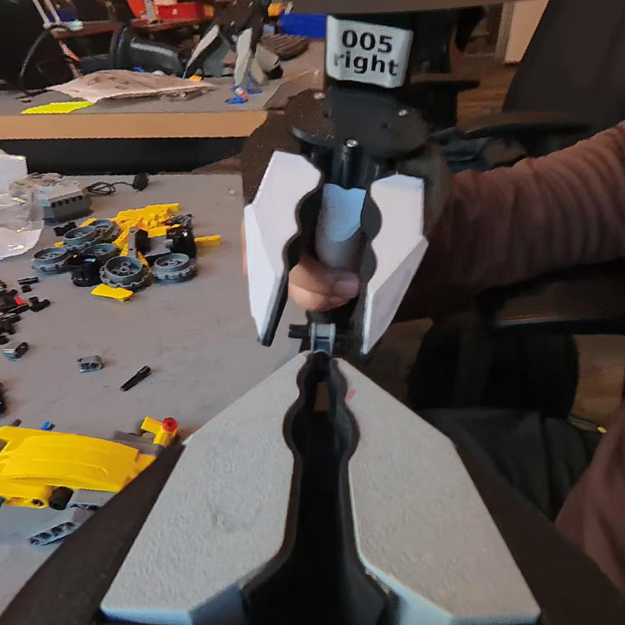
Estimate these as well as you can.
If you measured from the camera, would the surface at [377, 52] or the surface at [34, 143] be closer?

The surface at [377, 52], it seems.

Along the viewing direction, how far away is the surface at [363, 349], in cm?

Approximately 16.5cm.

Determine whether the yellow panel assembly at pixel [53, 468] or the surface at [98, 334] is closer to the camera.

That would be the yellow panel assembly at pixel [53, 468].

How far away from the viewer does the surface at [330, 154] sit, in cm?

Close to 23.6cm.

